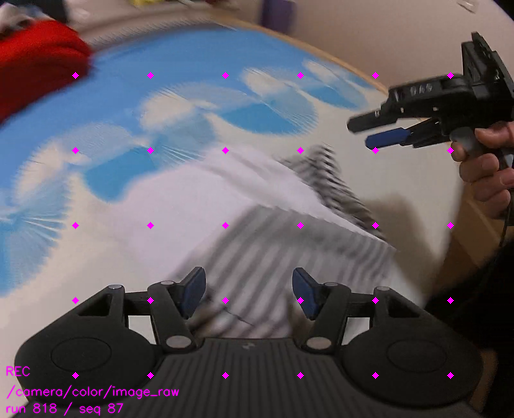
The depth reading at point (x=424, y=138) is 199 millimetres.
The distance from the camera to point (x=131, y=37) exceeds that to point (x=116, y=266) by 575 millimetres.
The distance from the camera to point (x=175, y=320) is 71 millimetres.
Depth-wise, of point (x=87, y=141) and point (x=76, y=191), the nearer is point (x=76, y=191).
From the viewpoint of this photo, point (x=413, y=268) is 328 millimetres away.
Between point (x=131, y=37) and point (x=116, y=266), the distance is 1202 millimetres.
